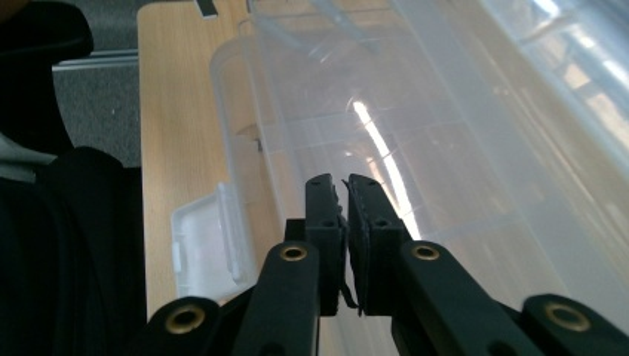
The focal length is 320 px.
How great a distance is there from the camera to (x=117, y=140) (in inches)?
42.05

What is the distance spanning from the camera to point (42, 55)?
0.32 meters

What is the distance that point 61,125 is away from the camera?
390mm

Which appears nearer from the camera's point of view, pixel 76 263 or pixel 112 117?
pixel 76 263

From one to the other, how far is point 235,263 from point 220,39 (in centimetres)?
33.7

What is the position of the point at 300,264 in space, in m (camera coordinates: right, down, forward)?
(-0.003, 0.018, 0.068)

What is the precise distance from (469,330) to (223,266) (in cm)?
17.0

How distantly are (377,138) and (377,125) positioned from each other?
0.049ft

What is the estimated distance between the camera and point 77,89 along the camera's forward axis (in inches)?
45.25

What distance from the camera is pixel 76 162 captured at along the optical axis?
329mm

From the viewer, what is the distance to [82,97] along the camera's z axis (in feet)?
3.72

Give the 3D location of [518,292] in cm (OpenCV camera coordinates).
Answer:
(16.3, 9.1, 25.3)

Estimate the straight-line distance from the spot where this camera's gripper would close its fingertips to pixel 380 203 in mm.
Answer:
25

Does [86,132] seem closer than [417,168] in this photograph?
No

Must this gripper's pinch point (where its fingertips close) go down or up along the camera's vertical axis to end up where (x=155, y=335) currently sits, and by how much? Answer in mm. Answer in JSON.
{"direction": "down", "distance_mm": 18}

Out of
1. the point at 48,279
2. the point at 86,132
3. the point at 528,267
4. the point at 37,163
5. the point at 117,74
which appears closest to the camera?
the point at 48,279

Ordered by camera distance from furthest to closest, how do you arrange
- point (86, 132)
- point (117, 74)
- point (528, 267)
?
point (117, 74)
point (86, 132)
point (528, 267)

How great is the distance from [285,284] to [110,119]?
1.27 metres

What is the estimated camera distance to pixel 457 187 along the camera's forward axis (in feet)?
0.94

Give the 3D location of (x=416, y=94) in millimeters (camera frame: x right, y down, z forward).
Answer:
(102, -84, 319)

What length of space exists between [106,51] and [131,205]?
1241 millimetres

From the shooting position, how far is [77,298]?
9.66 inches

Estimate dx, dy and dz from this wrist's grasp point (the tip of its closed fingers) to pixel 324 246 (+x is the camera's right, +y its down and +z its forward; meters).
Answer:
(-0.006, 0.008, -0.034)

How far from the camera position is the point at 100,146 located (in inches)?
41.33

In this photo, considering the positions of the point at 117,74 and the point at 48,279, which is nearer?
the point at 48,279

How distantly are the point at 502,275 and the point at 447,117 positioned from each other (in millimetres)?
149

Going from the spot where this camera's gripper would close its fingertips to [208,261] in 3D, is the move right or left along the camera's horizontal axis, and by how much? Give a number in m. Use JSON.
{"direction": "left", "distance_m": 0.076}
